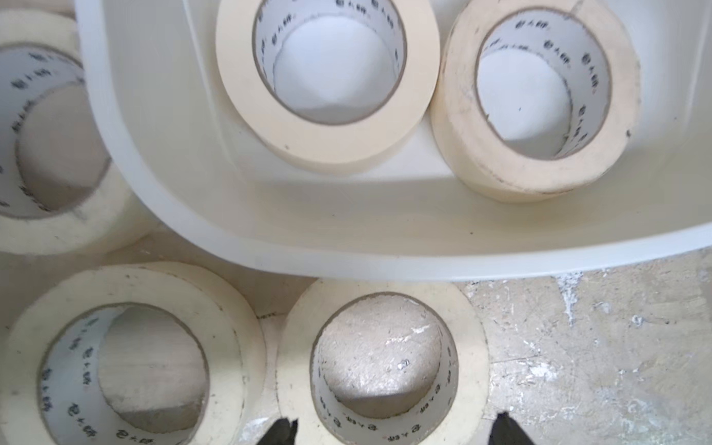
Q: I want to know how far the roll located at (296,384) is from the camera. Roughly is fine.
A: 0.18 meters
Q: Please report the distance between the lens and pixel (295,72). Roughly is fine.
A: 0.23 meters
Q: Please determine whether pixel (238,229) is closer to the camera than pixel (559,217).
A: yes
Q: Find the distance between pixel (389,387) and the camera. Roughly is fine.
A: 0.21 meters
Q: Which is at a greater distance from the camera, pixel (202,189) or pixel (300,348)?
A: pixel (300,348)
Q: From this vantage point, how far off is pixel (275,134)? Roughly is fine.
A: 0.18 meters
